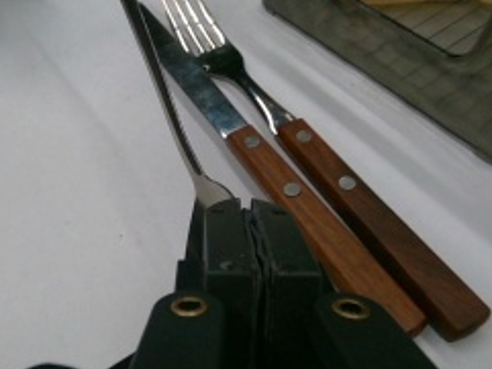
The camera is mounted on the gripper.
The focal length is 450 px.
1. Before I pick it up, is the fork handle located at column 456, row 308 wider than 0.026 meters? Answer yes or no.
no
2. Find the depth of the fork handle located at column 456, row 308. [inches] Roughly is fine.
5 inches
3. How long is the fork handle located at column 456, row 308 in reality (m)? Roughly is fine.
0.10 meters
